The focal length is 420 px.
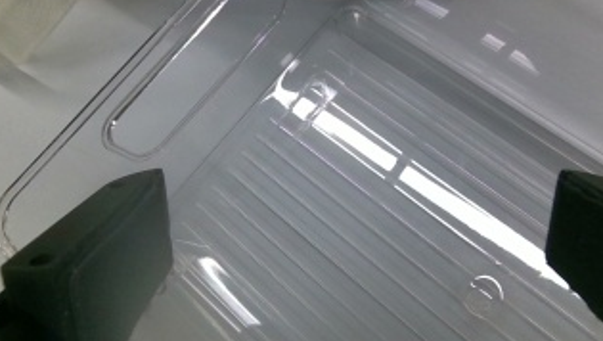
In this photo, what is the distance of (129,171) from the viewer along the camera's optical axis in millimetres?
203

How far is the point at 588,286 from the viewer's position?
0.265ft

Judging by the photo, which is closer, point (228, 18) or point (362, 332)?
point (362, 332)

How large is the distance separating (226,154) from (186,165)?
0.066ft

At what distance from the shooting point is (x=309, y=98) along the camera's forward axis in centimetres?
19.4

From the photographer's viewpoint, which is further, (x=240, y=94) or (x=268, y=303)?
(x=240, y=94)

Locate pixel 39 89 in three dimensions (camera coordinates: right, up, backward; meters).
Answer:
(-0.140, 0.044, -0.225)

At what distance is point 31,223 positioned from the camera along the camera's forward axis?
207 mm

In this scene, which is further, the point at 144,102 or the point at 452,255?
the point at 144,102

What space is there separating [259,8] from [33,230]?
15.6 centimetres

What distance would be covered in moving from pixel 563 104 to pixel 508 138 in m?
0.029

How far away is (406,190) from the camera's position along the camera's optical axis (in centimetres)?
17.6

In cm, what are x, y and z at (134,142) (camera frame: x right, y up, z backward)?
(-8.1, 1.4, -20.6)

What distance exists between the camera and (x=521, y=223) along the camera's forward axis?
16.5cm

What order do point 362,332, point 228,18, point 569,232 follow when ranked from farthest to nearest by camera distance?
point 228,18
point 362,332
point 569,232

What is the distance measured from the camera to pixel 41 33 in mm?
189

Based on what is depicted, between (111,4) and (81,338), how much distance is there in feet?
0.706

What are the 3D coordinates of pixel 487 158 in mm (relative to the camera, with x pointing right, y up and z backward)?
(79, 5, -174)

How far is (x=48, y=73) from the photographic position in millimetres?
227

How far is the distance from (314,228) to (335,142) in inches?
1.56

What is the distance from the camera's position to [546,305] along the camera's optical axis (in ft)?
0.514

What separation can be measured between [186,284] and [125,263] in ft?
0.382

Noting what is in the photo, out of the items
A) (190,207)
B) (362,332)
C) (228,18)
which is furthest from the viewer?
(228,18)
